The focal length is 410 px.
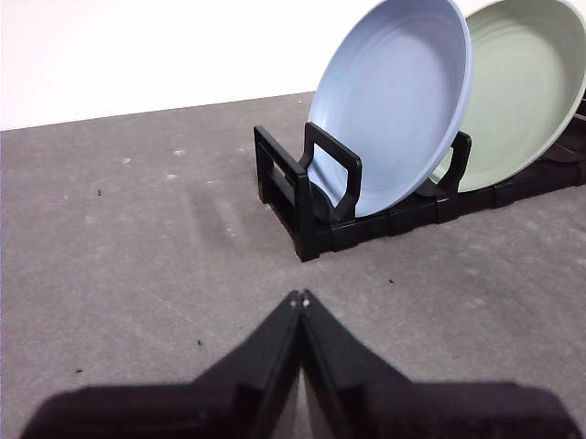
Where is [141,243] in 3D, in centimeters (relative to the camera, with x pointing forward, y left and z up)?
(36.4, 13.8, -2.1)

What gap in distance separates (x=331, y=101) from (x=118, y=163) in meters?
0.274

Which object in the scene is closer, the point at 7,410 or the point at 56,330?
the point at 7,410

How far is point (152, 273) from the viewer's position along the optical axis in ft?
1.080

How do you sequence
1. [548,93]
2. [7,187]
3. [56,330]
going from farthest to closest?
[7,187] > [548,93] > [56,330]

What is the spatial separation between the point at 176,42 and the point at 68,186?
319 mm

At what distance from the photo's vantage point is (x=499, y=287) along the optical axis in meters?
0.306

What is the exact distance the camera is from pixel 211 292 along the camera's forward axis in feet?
1.018

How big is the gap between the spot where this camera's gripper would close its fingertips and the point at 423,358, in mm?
155

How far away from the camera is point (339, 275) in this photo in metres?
0.323

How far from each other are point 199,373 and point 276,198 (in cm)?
19.0

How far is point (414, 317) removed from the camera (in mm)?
284

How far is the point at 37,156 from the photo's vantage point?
53.5 cm

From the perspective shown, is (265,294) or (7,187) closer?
(265,294)

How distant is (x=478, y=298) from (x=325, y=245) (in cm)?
12.1

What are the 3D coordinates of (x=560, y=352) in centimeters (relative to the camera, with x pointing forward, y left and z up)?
(25.5, -15.9, -8.1)

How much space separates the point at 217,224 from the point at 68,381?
17.9 cm

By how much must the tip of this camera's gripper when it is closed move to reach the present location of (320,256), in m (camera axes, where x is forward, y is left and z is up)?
(0.212, -0.017, -0.003)

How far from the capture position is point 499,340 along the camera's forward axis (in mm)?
265

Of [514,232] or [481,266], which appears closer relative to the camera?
[481,266]

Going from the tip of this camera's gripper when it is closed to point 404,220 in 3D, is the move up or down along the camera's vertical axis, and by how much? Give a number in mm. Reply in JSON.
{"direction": "up", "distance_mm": 26}

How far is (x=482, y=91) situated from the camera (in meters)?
0.413

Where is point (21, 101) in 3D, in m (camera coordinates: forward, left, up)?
(0.625, 0.417, 0.179)

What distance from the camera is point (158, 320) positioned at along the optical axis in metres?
0.286

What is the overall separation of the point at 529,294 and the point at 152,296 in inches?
10.76

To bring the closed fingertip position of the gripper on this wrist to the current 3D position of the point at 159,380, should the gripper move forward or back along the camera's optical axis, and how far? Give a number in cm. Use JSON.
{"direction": "forward", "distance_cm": 11.4}

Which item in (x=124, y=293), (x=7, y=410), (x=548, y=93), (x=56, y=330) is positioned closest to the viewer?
(x=7, y=410)
